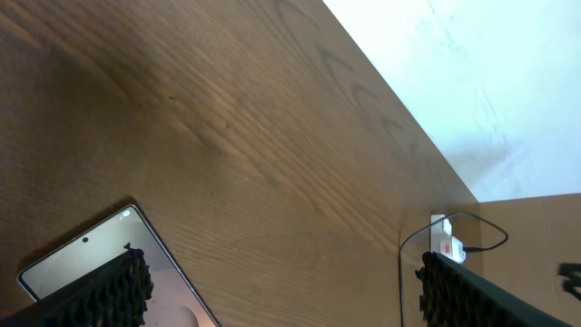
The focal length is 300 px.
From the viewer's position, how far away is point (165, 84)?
0.274 meters

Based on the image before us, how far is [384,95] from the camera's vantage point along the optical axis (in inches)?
24.54

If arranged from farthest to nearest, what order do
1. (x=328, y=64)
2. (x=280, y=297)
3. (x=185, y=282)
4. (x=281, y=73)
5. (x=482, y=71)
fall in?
(x=482, y=71), (x=328, y=64), (x=281, y=73), (x=280, y=297), (x=185, y=282)

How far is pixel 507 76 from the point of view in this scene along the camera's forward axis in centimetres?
57.5

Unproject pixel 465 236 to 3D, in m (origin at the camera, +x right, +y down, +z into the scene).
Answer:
(0.516, 0.217, 0.878)

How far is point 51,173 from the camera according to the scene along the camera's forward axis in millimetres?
202

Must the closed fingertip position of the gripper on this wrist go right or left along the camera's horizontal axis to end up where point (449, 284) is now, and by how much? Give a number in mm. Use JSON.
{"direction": "right", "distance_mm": 46}

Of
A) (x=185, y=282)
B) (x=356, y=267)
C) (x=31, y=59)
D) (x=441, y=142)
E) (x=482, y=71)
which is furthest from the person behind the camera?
(x=441, y=142)

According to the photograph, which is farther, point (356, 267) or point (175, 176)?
point (356, 267)

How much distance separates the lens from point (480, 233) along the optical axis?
1016 millimetres

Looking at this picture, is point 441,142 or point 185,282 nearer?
point 185,282

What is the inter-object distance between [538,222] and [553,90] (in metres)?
0.557

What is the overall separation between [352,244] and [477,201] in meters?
0.846

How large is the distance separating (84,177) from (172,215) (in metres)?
0.073

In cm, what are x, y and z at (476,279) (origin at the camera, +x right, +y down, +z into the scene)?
(4.7, 3.0, 7.6)

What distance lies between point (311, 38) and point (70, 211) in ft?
1.285

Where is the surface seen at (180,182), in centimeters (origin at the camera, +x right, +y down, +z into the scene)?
(-10.3, 1.6, 26.8)

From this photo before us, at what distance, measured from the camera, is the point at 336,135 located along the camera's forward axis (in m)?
0.464

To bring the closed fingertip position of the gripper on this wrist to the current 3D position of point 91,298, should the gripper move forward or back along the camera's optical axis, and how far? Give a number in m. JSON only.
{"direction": "back", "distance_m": 0.025}

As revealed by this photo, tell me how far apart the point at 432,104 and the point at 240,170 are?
21.51 inches

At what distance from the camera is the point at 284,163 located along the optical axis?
0.370m

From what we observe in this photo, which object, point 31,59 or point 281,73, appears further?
point 281,73

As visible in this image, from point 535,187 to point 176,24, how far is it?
1.091 m

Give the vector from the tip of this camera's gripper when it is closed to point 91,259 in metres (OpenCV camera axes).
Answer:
(-0.141, 0.033, 0.111)

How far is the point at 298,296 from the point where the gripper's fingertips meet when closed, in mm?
281

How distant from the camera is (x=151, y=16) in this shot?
0.274 meters

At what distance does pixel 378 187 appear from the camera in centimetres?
53.5
